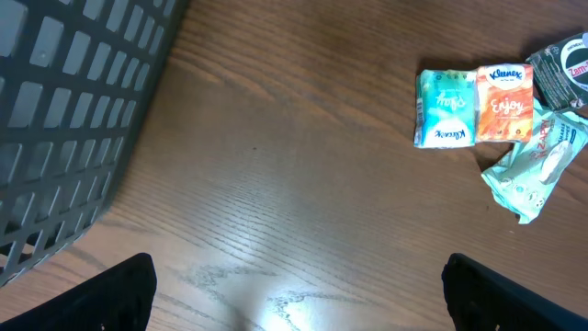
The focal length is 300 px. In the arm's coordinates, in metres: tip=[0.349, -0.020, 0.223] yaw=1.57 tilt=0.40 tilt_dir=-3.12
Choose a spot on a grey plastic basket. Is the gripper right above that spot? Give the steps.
Grey plastic basket: at (84, 49)
Going straight down, the gripper lands at: (297, 184)
Gap right in the image ≈ -0.132 m
Gap up in the image ≈ 0.100 m
Image right, in the arm's axes = (cos(yaw), sin(yaw)) = (cos(1.57), sin(1.57)) = (0.001, 1.000)
Image up, in the arm's axes = (-sin(yaw), cos(yaw)) = (-1.000, 0.001)
Move = gap right × image right + gap up × image up = -0.132 × (0.001, 1.000) + 0.100 × (-1.000, 0.001) = (-0.100, -0.132) m
Target = tip + move = (0.349, -0.020) + (-0.100, -0.132) = (0.249, -0.152) m
Length of the move = √((-0.100)² + (-0.132)²) = 0.166 m
Lined up (within 0.02 m)? 0.166 ≥ 0.02, so no
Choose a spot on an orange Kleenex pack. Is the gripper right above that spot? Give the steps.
Orange Kleenex pack: at (503, 79)
Going straight down, the gripper lands at: (297, 184)
Gap right in the image ≈ 0.194 m
Gap up in the image ≈ 0.106 m
Image right, in the arm's axes = (cos(yaw), sin(yaw)) = (cos(1.57), sin(1.57)) = (0.001, 1.000)
Image up, in the arm's axes = (-sin(yaw), cos(yaw)) = (-1.000, 0.001)
Move = gap right × image right + gap up × image up = 0.194 × (0.001, 1.000) + 0.106 × (-1.000, 0.001) = (-0.106, 0.194) m
Target = tip + move = (0.349, -0.020) + (-0.106, 0.194) = (0.243, 0.174) m
Length of the move = √((-0.106)² + 0.194²) = 0.221 m
Lined up (within 0.02 m)? 0.221 ≥ 0.02, so no
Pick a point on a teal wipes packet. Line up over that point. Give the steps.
Teal wipes packet: at (521, 179)
Going straight down, the gripper lands at: (297, 184)
Gap right in the image ≈ 0.214 m
Gap up in the image ≈ 0.011 m
Image right, in the arm's axes = (cos(yaw), sin(yaw)) = (cos(1.57), sin(1.57)) = (0.001, 1.000)
Image up, in the arm's axes = (-sin(yaw), cos(yaw)) = (-1.000, 0.001)
Move = gap right × image right + gap up × image up = 0.214 × (0.001, 1.000) + 0.011 × (-1.000, 0.001) = (-0.011, 0.214) m
Target = tip + move = (0.349, -0.020) + (-0.011, 0.214) = (0.338, 0.194) m
Length of the move = √((-0.011)² + 0.214²) = 0.214 m
Lined up before moving (within 0.02 m)? 0.214 ≥ 0.02, so no
